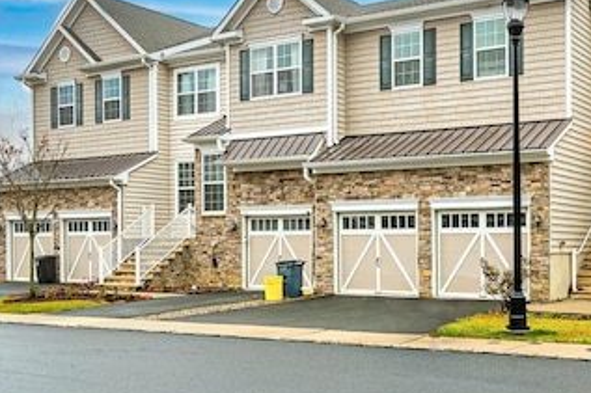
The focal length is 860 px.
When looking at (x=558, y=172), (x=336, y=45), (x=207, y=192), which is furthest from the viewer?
(x=207, y=192)

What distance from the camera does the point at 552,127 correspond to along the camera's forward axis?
67.6 feet

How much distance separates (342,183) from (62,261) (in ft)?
42.8

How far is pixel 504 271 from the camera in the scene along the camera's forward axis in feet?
67.1

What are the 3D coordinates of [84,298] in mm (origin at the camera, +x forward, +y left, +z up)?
(25236, 5807, -2819)

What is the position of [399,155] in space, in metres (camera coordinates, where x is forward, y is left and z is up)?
(22.18, -2.70, 1.05)

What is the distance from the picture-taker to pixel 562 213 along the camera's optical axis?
2048cm

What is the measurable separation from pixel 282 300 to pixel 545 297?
6.85 metres

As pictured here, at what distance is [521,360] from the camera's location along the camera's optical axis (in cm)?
1255

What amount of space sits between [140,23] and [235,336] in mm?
20171

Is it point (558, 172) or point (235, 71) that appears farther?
point (235, 71)

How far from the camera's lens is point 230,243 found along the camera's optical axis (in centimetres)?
2686

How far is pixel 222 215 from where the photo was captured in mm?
28575

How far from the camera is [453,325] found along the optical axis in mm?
16410

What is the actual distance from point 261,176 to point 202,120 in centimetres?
579

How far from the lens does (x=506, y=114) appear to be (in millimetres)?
21877

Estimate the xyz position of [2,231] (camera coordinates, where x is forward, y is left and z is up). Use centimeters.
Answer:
(3490, 1113, -129)

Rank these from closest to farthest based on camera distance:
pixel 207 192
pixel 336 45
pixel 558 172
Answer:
pixel 558 172, pixel 336 45, pixel 207 192

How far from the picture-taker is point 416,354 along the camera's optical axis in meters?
13.4

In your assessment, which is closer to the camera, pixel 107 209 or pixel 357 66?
pixel 357 66

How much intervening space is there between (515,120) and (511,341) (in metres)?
3.82

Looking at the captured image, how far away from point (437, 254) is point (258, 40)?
910 centimetres

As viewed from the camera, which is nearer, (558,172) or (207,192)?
(558,172)
